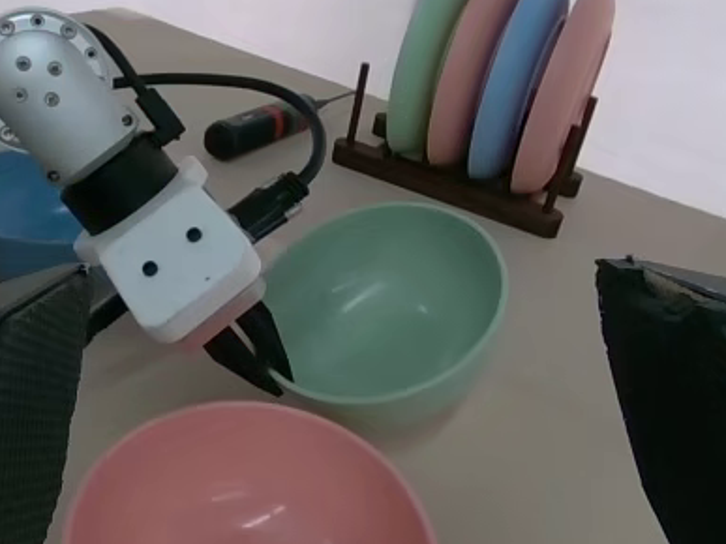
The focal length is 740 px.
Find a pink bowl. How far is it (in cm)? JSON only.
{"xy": [239, 528], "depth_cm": 30.7}
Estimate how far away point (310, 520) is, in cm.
31.4
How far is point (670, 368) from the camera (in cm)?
8.0
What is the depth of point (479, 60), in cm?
56.4
